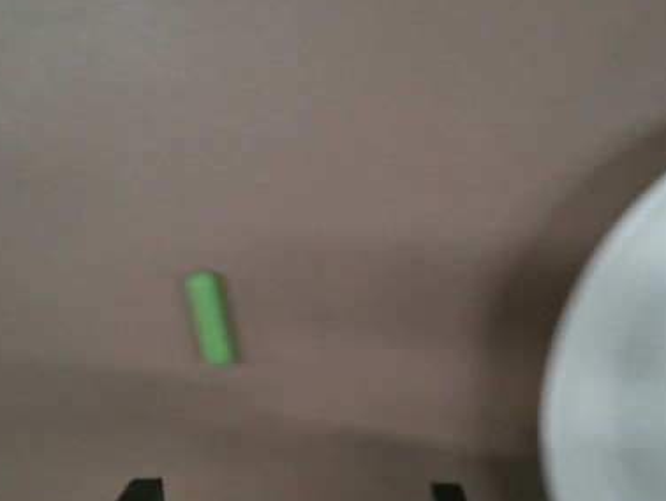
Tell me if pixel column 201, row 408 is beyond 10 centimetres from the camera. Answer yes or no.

yes

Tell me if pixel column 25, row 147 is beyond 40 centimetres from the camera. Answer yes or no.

no

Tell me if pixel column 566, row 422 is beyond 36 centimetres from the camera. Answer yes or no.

no

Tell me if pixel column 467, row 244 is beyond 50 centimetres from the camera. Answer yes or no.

no

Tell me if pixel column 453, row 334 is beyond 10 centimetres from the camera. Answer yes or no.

yes

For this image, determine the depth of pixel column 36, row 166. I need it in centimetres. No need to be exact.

Looks like 23 centimetres.

